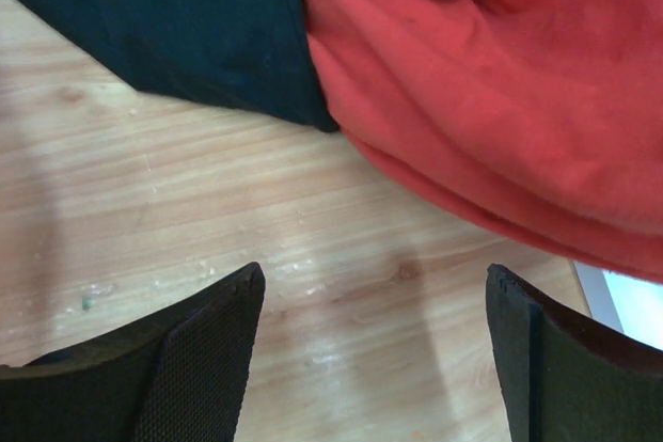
How far across, left or right, is the black cloth at (189, 26) from the jaws? [meters] Left 0.068 meters.
Given the gripper's current pointing direction, how far ahead of the fingertips is the black cloth at (189, 26)? [meters] 0.076 meters.
